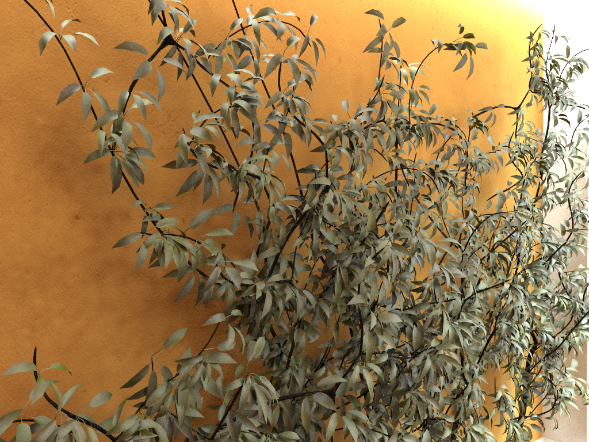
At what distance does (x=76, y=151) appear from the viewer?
139 centimetres

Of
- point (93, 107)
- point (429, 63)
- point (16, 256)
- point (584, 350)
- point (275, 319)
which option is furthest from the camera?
point (584, 350)

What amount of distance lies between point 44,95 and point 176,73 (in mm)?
395

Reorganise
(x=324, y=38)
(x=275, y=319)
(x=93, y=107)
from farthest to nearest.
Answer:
(x=324, y=38)
(x=275, y=319)
(x=93, y=107)

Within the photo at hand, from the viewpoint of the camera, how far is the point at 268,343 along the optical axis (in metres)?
1.59

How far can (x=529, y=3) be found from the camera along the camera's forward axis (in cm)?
292

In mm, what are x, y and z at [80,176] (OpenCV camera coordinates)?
(-586, -120, 1395)

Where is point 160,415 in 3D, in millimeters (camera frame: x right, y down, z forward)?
(-286, 416, 1090)

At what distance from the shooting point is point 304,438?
5.30 ft

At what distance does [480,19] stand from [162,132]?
188cm

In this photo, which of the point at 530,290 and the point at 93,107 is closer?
the point at 93,107

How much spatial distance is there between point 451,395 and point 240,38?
159cm

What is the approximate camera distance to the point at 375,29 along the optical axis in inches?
83.5

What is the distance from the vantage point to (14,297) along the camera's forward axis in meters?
1.30

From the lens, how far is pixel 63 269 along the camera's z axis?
1.37 meters

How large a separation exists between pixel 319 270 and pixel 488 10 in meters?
1.84

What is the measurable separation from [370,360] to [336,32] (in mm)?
1233

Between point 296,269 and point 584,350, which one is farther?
point 584,350

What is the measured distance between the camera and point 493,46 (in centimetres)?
269

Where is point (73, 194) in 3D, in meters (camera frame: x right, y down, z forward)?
(-0.60, -0.07, 1.39)

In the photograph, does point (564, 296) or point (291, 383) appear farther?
point (564, 296)

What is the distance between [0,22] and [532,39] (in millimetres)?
2247

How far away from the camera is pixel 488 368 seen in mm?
2695
